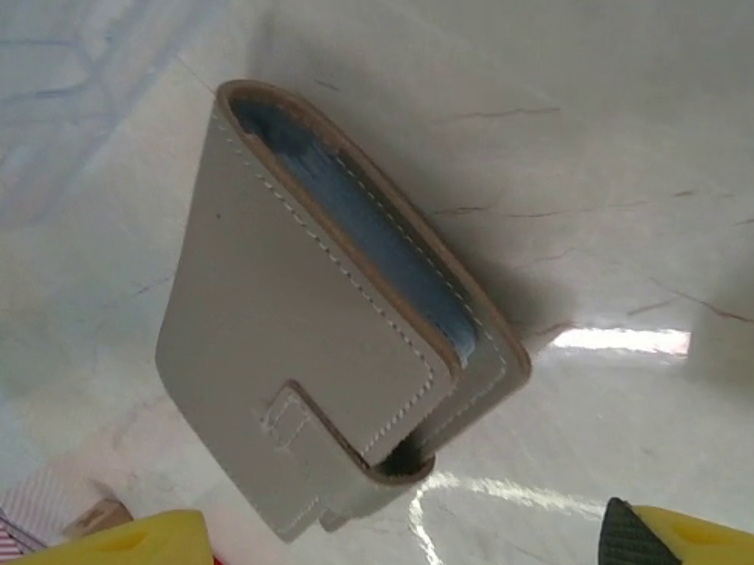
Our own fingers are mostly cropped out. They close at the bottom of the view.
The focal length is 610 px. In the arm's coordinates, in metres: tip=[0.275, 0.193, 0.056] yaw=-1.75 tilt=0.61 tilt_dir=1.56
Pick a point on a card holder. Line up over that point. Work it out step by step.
Card holder: at (331, 344)
Going straight down, the gripper lands at: (509, 410)
Gap right in the image ≈ -0.032 m
Gap up in the image ≈ 0.012 m
Image right, in the arm's axes = (cos(yaw), sin(yaw)) = (cos(-1.75), sin(-1.75)) = (-0.178, -0.984)
Image up, in the arm's axes = (-sin(yaw), cos(yaw)) = (0.984, -0.178)
Move = gap right × image right + gap up × image up = -0.032 × (-0.178, -0.984) + 0.012 × (0.984, -0.178) = (0.018, 0.029) m
Target = tip + move = (0.275, 0.193) + (0.018, 0.029) = (0.293, 0.222) m
Distance to move = √(0.018² + 0.029²) = 0.034 m
Lined up to begin with (within 0.02 m)? 0.034 ≥ 0.02, so no
